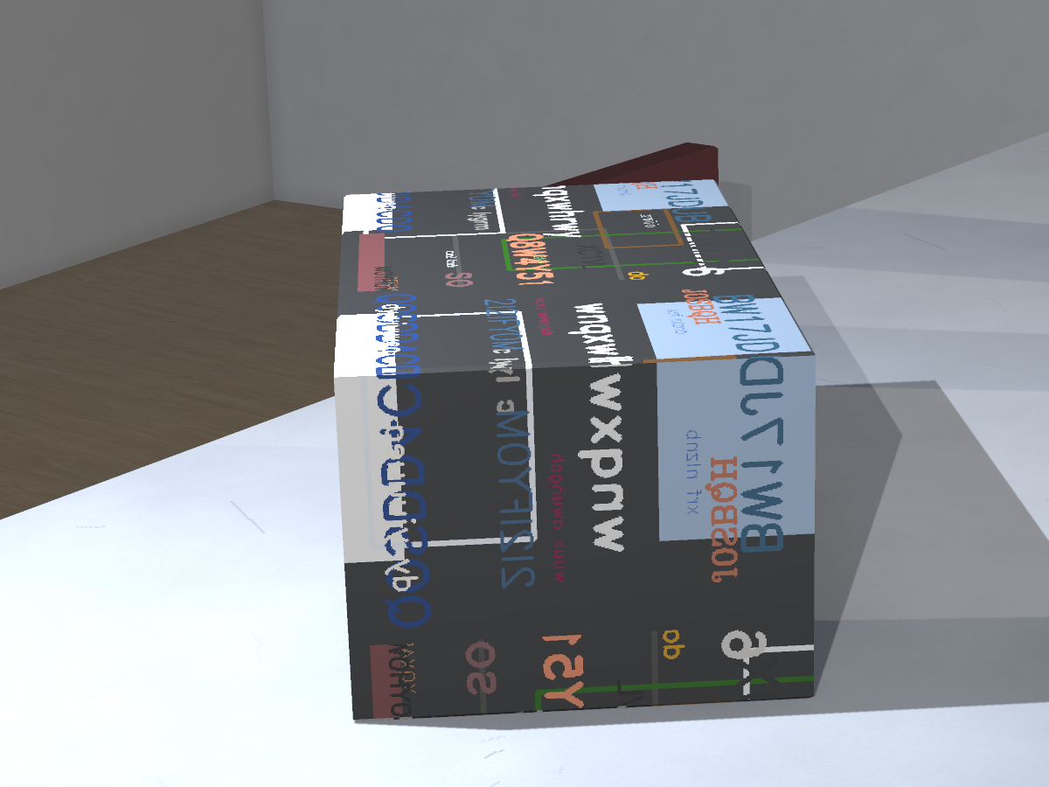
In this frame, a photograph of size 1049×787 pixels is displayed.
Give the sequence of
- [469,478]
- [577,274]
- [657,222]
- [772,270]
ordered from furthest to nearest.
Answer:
[772,270] > [657,222] > [577,274] > [469,478]

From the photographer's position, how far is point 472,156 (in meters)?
4.541

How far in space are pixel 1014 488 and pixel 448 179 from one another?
399.7cm

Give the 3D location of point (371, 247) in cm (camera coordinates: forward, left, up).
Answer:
(57.2, 3.5, 3.4)

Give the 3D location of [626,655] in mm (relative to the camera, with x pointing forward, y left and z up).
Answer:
(502, -21, -53)

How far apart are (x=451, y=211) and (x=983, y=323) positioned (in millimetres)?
223

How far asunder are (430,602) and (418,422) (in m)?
0.038

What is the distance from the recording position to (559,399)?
0.485m

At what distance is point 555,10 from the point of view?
435.3cm

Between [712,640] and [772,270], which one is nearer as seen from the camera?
[712,640]

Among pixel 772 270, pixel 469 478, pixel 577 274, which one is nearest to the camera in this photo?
pixel 469 478

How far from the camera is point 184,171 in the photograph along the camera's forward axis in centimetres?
461.4

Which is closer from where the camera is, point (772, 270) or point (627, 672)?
point (627, 672)

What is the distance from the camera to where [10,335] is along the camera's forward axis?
13.117 feet

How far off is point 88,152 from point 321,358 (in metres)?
0.818

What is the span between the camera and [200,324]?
4.023 meters

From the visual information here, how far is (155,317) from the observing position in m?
4.070

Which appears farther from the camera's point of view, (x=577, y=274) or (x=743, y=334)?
(x=577, y=274)

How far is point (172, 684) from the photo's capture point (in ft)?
1.719

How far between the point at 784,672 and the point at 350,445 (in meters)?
0.100

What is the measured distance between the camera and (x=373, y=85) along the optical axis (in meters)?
4.626

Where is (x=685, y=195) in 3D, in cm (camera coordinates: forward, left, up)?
(61.1, -4.0, 4.9)
